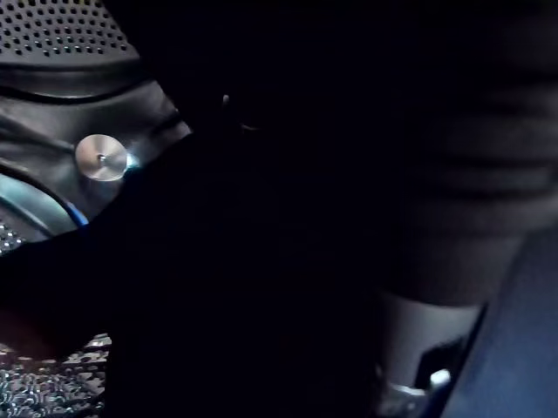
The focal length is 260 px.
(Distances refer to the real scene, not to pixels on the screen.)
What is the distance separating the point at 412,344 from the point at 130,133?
451 mm

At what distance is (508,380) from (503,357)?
0.01 meters

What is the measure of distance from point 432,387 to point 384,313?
0.151 feet

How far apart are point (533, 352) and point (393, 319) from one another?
6.4 centimetres

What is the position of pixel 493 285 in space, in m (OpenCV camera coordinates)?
(0.088, 0.028, 0.112)

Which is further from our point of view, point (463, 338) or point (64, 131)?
point (64, 131)

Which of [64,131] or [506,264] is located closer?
[506,264]

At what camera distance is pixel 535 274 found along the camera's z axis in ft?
0.40

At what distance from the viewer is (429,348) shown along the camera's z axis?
0.13 m

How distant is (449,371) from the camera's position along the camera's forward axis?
12.9 cm

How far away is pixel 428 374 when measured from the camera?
0.13 m

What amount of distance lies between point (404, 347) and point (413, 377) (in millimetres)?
19

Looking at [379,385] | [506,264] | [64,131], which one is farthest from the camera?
[64,131]

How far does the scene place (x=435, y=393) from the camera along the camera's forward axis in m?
0.13

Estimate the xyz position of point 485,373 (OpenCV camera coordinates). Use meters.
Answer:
(0.096, 0.075, 0.127)

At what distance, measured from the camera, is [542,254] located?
11.7cm

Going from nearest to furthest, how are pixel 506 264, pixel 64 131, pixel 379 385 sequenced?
1. pixel 506 264
2. pixel 379 385
3. pixel 64 131

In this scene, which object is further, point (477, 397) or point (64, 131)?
point (64, 131)

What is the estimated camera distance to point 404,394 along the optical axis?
0.14 meters

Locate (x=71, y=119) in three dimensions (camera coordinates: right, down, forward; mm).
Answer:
(-307, -141, 374)

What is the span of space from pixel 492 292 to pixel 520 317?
1.22 inches

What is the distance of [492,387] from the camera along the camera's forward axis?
126mm

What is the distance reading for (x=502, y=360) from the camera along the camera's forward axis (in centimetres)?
12.5
